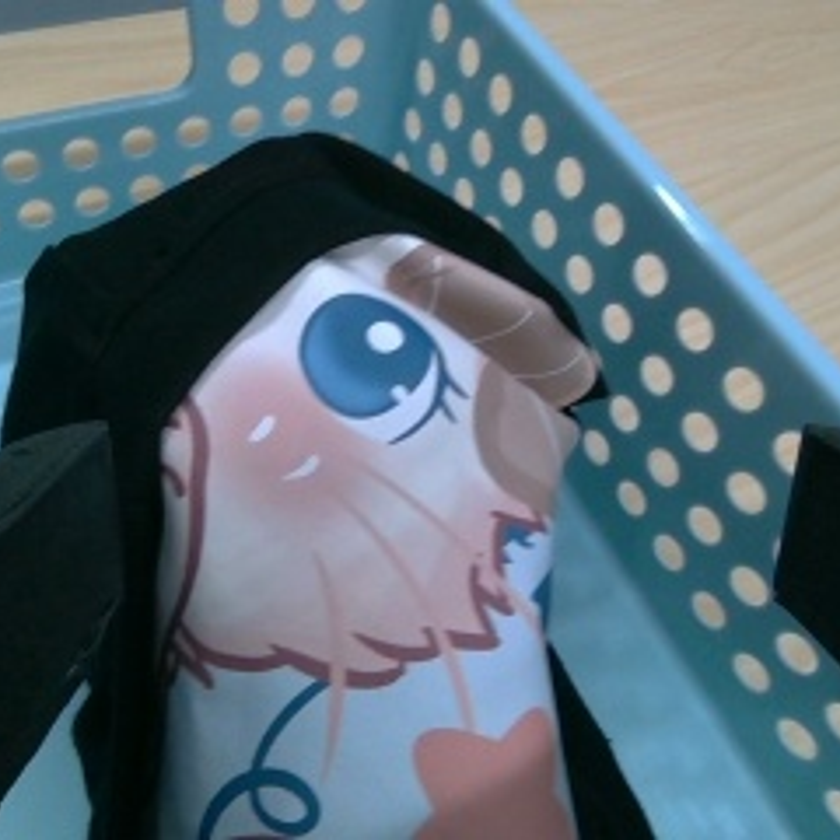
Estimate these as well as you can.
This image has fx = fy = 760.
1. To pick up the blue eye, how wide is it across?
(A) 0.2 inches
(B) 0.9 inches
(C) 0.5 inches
B
